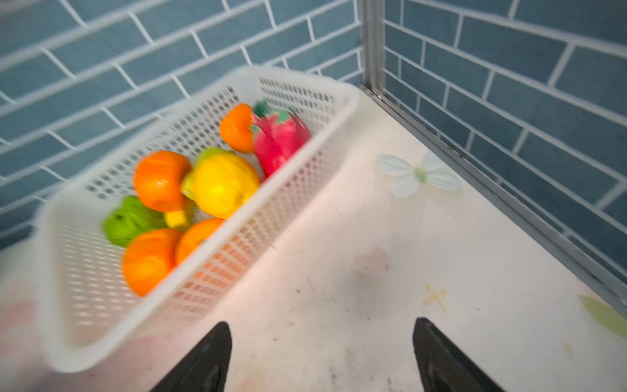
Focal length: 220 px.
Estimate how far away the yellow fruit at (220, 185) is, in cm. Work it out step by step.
Real size ≈ 7.3 cm
Edge pixels: (199, 207), (245, 160)
Apparent size = sqrt((245 - 199)^2 + (207 - 160)^2) = 66 px
Depth = focal length * real size / apparent size = 220 * 7.3 / 66 = 24.3 cm
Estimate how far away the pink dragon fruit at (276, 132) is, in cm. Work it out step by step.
Real size ≈ 7.1 cm
Edge pixels: (254, 151), (297, 116)
Apparent size = sqrt((297 - 254)^2 + (151 - 116)^2) = 55 px
Depth = focal length * real size / apparent size = 220 * 7.1 / 55 = 28.4 cm
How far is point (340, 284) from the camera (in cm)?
24.8
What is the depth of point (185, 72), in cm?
37.7
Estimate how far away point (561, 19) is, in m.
0.194
